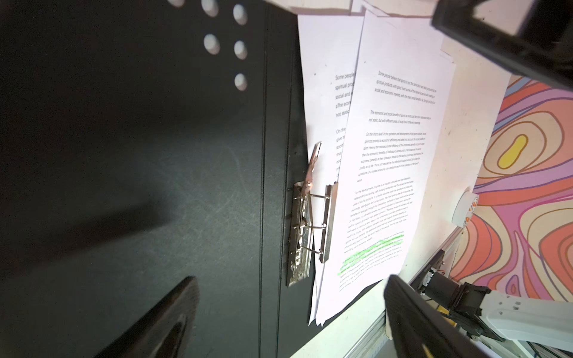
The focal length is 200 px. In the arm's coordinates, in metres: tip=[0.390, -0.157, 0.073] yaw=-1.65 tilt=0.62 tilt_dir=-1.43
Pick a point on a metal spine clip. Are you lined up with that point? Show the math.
Metal spine clip: at (301, 250)
Where the gripper would land, going straight down: (237, 231)
Offset right in the picture: about 0.057 m
Offset up in the picture: about -0.042 m
Picture right, in the arm's axes = (cos(yaw), sin(yaw)) = (cos(-1.65), sin(-1.65)) = (-0.079, -0.997)
Picture up, in the arm's axes = (-sin(yaw), cos(yaw)) = (0.997, -0.079)
Move = offset right * picture right + offset up * picture up = 0.057 * (-0.079, -0.997) + (-0.042) * (0.997, -0.079) = (-0.046, -0.054) m
Goal = tip + move = (0.390, -0.157) + (-0.046, -0.054) = (0.344, -0.211) m
Distance to move = sqrt((-0.046)^2 + (-0.054)^2) = 0.071 m
Lined up (within 0.02 m)? 0.071 >= 0.02, so no
